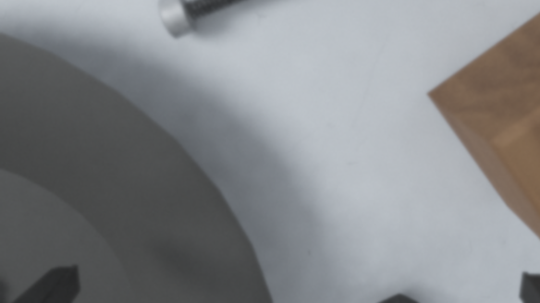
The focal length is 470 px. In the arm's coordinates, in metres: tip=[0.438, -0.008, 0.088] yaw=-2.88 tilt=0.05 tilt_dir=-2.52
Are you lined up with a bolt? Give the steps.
Bolt: at (187, 12)
Spot straight below the gripper: (294, 215)
Gap right in the picture ~ -0.023 m
Gap up in the picture ~ 0.052 m
Picture right, in the arm's axes = (cos(yaw), sin(yaw)) = (cos(-2.88), sin(-2.88)) = (-0.966, -0.259)
Picture up, in the arm's axes = (-sin(yaw), cos(yaw)) = (0.259, -0.966)
Move = gap right * picture right + gap up * picture up = -0.023 * (-0.966, -0.259) + 0.052 * (0.259, -0.966) = (0.036, -0.044) m
Goal = tip + move = (0.438, -0.008) + (0.036, -0.044) = (0.474, -0.052) m
Distance to move = sqrt(0.036**2 + (-0.044)**2) = 0.057 m
Lined up (within 0.02 m)? 0.057 >= 0.02, so no
